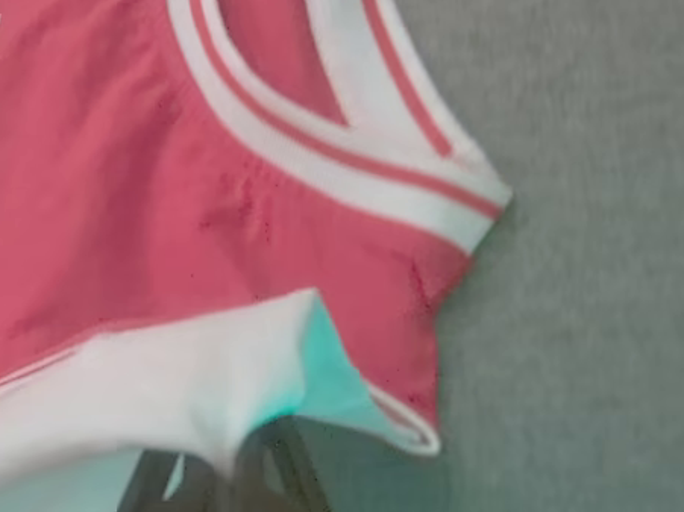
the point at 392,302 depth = 17.6 cm
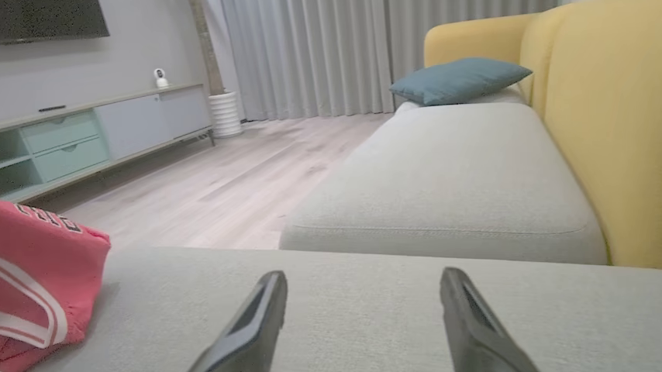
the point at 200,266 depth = 51.9 cm
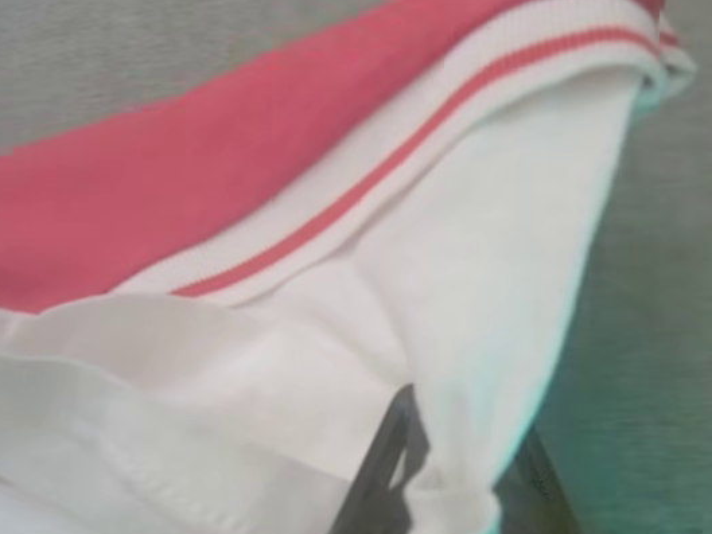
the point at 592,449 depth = 13.9 cm
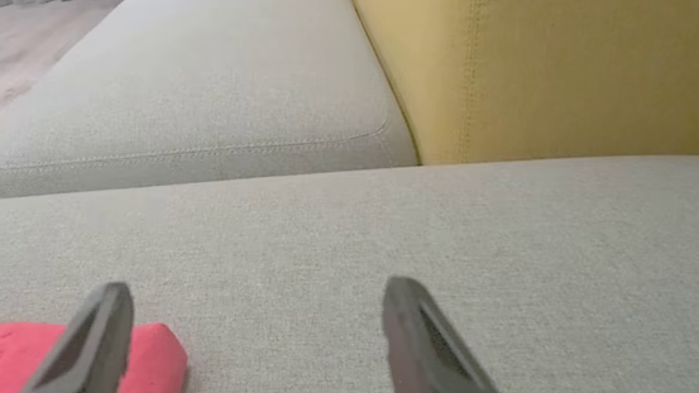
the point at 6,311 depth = 35.6 cm
